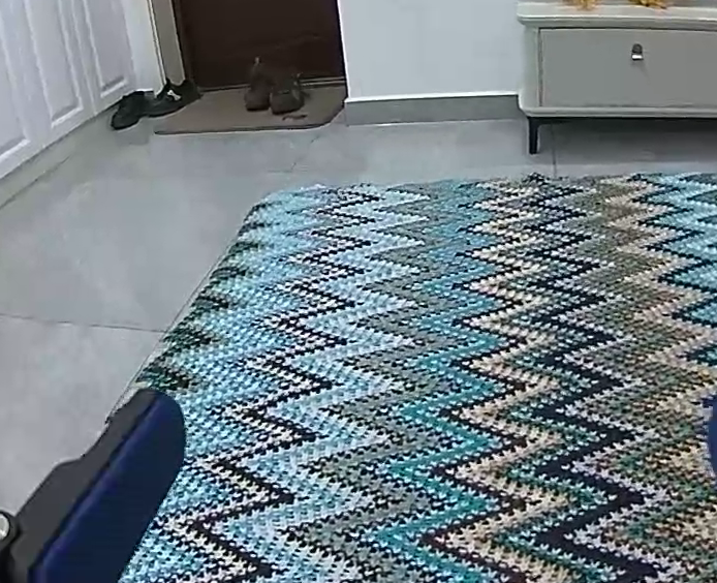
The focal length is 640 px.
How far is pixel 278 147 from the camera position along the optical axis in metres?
2.147

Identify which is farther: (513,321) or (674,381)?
(513,321)

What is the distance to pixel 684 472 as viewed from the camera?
268 millimetres

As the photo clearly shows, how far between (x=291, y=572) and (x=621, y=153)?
5.668 ft

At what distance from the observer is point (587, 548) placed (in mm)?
250

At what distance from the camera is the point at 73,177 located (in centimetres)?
220.8

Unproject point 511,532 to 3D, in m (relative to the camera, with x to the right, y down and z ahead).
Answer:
(0.065, 0.110, 0.266)

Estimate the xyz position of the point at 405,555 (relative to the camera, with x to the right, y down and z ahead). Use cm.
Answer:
(1.8, 11.8, 26.5)

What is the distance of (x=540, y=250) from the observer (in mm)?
460

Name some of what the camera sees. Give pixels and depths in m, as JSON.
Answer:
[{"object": "zigzag-knit cloth", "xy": [561, 442], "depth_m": 0.303}]

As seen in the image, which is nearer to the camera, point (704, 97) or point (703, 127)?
point (704, 97)

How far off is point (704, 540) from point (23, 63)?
245.6cm

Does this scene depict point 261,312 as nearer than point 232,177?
Yes

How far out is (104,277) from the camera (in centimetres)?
153.8

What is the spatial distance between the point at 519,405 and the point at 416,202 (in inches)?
10.46

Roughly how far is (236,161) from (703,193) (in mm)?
1774

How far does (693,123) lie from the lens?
6.049ft

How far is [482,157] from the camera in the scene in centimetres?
181.9
